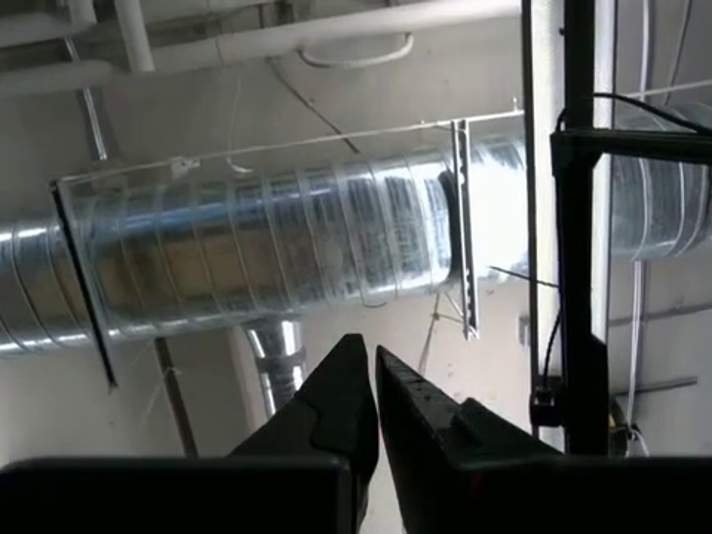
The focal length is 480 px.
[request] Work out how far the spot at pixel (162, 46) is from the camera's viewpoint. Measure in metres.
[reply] About 1.81 m
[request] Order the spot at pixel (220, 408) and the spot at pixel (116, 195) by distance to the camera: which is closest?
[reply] The spot at pixel (116, 195)
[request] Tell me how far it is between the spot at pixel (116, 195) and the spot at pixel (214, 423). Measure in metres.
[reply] About 1.37 m
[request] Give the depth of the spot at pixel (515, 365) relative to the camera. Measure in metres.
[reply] About 2.59 m
